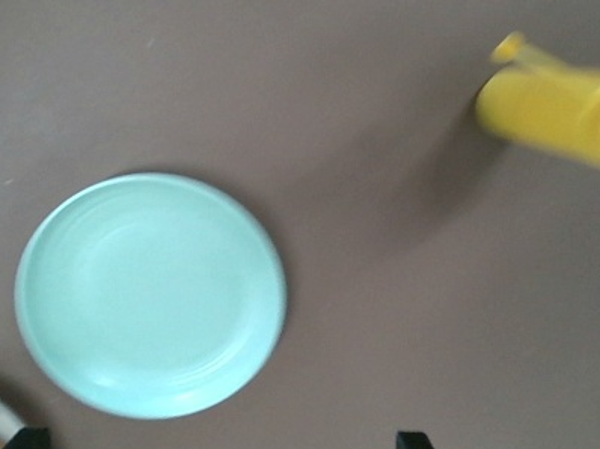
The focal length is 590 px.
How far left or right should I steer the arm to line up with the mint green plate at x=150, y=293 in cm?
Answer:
8.1 cm to the left.
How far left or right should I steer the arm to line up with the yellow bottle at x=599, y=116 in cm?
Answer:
18.6 cm to the right.
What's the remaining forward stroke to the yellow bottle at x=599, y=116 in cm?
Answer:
About 15.2 cm.
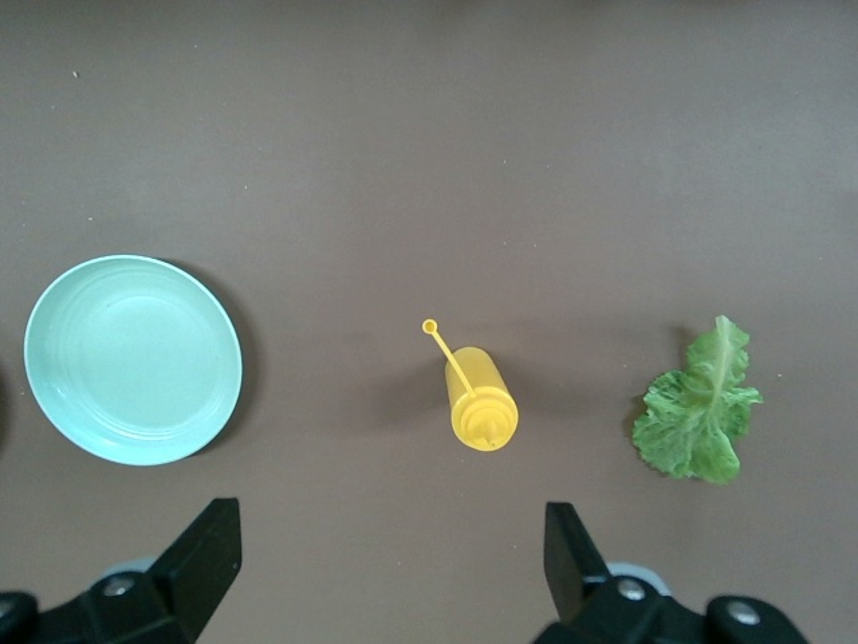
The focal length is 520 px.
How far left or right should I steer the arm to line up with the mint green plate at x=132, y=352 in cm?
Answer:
27.4 cm to the left.
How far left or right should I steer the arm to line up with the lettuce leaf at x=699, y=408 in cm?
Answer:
26.9 cm to the right.
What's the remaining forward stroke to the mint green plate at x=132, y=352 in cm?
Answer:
About 33.4 cm.
